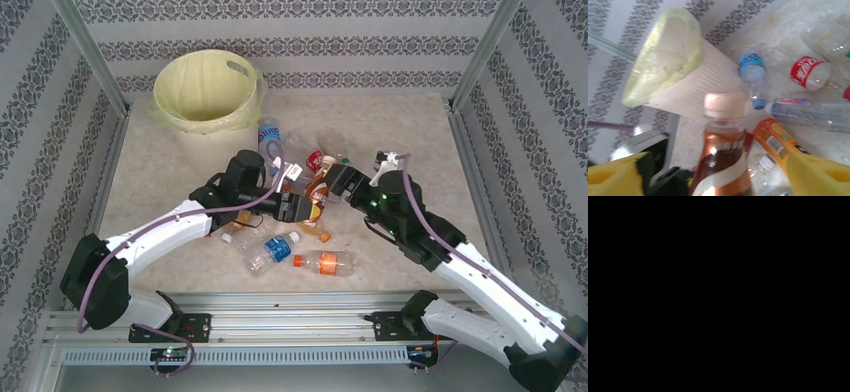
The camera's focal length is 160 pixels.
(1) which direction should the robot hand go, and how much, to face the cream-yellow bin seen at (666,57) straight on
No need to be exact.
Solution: left by 4 inches, up by 0 inches
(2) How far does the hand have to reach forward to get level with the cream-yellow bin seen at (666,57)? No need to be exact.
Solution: 10 inches
